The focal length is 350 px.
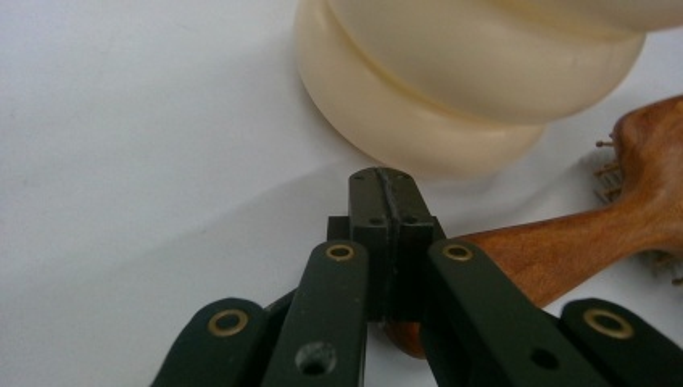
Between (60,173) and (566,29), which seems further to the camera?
(60,173)

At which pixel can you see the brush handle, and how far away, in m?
(562, 245), 0.096 m

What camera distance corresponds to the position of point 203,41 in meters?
0.130

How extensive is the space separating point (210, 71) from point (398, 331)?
0.106m

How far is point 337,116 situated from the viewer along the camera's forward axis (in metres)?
0.117

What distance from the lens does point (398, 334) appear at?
0.086 metres

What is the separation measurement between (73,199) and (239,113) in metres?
0.054

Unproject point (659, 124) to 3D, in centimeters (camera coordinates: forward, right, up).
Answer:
(12.4, 11.3, 2.5)

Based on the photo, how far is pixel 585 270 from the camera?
9.7 centimetres

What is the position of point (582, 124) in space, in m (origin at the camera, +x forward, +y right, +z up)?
(0.179, 0.124, 0.036)

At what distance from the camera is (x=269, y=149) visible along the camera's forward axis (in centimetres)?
11.8

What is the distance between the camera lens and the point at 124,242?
0.093 m

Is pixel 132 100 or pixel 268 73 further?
pixel 268 73

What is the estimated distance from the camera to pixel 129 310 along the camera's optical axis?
0.087m

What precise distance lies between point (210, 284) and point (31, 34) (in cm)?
10.0

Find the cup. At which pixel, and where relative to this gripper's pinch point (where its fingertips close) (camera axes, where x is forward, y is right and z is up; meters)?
(451, 89), offset (-0.024, 0.018, 0.028)

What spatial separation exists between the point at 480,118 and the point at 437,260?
0.156 ft

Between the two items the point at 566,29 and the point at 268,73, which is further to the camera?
the point at 268,73

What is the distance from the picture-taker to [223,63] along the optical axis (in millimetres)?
128
